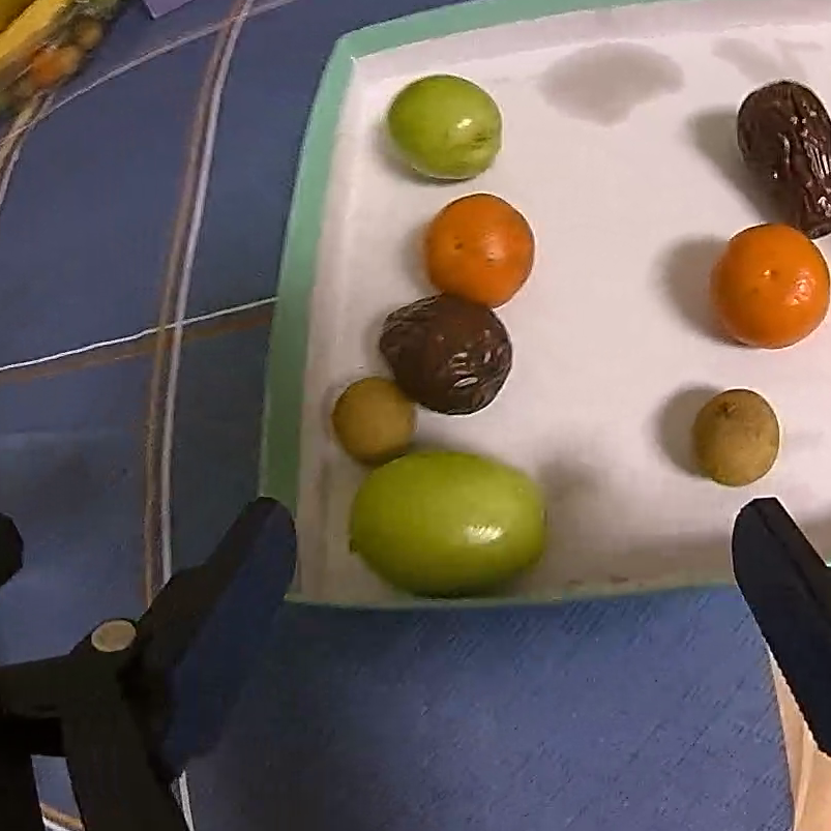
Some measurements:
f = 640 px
Determine whether the green fruit seen at x=446, y=523 is narrower than 10 centimeters. (yes/no) Yes.
